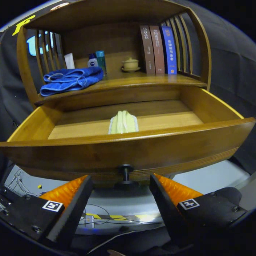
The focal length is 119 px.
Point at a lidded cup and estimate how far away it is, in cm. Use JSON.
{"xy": [130, 64], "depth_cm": 44.3}
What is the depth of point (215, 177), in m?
0.613
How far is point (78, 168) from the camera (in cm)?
15.2
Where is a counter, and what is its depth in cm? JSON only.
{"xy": [140, 81], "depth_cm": 30.5}
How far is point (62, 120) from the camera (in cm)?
39.2
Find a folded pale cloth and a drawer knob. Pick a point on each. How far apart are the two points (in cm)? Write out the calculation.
Folded pale cloth: at (123, 122), depth: about 27.8 cm
Drawer knob: at (126, 175), depth: about 13.9 cm
Offset in the image plane: about 8.5 cm
Depth offset = 27.8 - 13.9 = 13.9 cm
Straight-line distance = sqrt(offset in the image plane^2 + depth offset^2) = sqrt(8.5^2 + 13.9^2) = 16.3 cm
